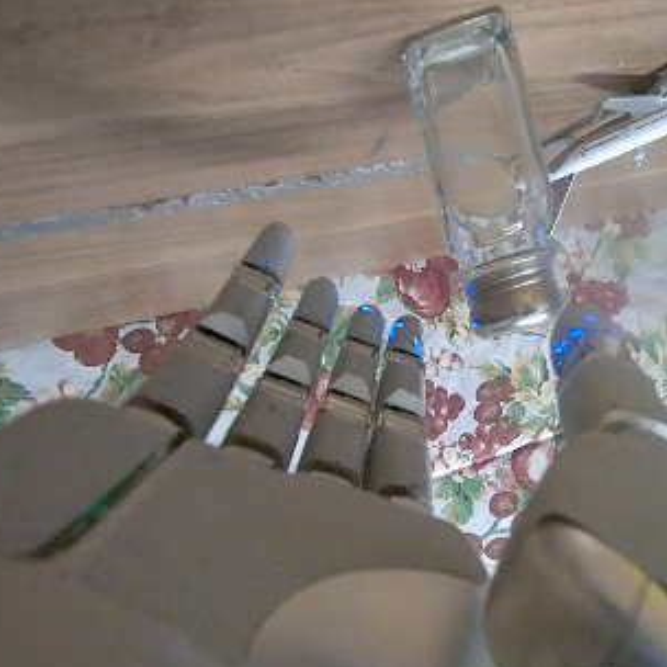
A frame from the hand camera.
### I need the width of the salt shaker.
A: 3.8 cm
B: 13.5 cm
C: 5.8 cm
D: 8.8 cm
A

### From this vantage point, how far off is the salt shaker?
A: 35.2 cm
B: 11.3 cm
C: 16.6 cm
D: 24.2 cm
C

